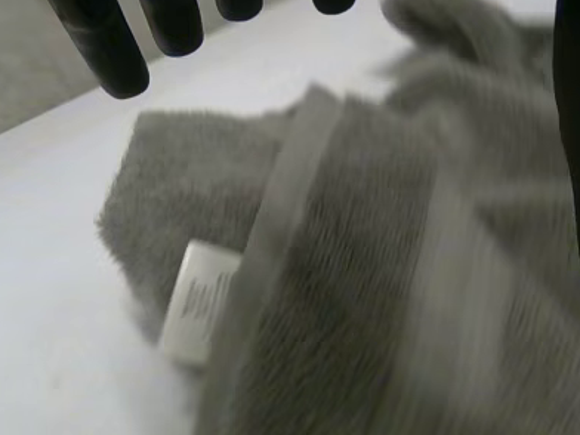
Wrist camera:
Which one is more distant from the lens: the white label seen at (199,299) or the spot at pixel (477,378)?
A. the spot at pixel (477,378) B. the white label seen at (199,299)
B
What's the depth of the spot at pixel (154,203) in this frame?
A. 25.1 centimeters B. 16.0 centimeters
A
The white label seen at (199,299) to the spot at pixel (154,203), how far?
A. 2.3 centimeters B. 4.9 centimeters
B
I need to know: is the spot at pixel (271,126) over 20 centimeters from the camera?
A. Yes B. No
A
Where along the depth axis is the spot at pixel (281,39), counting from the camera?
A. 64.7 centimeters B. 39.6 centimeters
A
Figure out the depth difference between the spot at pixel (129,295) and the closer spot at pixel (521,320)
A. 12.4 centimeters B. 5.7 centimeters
A
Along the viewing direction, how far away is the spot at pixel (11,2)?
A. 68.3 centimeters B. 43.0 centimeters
A
